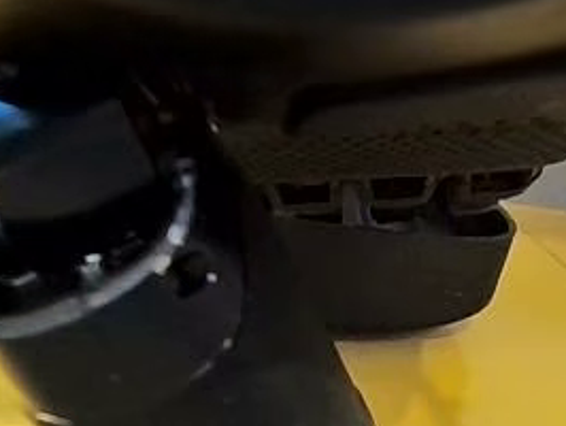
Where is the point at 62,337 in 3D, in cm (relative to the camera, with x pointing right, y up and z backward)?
(-1.9, -1.1, -5.6)

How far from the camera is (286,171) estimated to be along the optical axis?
78 mm

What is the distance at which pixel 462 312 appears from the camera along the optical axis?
26.1 cm

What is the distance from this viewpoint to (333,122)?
0.064 m

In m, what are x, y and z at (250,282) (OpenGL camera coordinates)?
(-0.003, -0.007, -0.062)

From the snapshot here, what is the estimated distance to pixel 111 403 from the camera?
0.060 meters

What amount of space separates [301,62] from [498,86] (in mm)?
17

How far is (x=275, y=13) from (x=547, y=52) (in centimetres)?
2.2

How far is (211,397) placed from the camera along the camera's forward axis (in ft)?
0.201

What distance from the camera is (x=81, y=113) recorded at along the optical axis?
0.056 metres

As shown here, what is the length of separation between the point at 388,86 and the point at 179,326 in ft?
0.092

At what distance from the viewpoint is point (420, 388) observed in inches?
8.32

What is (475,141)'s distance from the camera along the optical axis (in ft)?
0.235

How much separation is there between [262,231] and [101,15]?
0.024 m

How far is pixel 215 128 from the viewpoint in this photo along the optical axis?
2.57 inches

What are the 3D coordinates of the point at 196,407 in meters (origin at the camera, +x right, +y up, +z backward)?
(-0.008, -0.019, -0.061)

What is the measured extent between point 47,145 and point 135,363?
0.065ft
